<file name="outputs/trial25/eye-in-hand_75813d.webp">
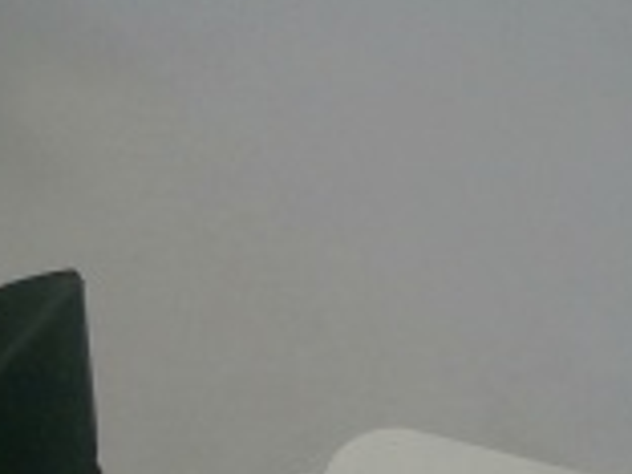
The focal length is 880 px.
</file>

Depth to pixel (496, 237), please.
11.3in

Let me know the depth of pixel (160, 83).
14.1in

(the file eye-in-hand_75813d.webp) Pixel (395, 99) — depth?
14.0in

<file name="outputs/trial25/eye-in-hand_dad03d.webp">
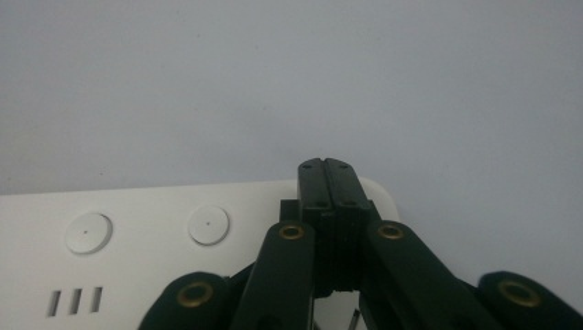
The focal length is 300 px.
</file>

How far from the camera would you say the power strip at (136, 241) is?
4.2in

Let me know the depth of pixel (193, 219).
4.3in

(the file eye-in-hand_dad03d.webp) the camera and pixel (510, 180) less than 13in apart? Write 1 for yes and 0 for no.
1

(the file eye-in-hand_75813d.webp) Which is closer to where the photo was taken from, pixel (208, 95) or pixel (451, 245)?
pixel (451, 245)

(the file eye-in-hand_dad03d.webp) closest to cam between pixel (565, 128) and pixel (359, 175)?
pixel (359, 175)

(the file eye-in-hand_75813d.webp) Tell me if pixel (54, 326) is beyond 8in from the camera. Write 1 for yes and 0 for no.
0

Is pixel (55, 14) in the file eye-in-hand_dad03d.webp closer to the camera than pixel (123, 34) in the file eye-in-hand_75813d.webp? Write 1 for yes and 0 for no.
1

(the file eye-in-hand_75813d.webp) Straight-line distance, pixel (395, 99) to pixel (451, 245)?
3.6in

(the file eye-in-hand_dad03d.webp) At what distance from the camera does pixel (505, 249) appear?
5.8in

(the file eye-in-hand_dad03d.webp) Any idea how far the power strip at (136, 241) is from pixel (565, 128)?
9.7in

